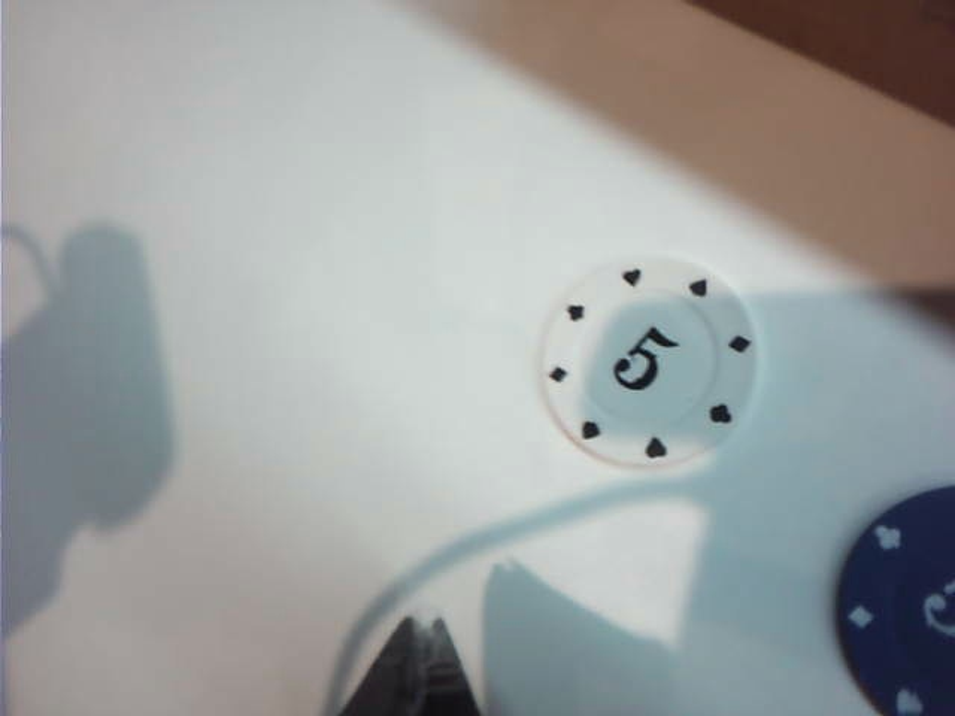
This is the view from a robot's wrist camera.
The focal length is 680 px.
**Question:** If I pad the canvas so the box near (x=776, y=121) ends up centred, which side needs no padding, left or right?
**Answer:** left

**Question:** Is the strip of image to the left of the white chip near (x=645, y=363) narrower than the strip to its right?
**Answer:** no

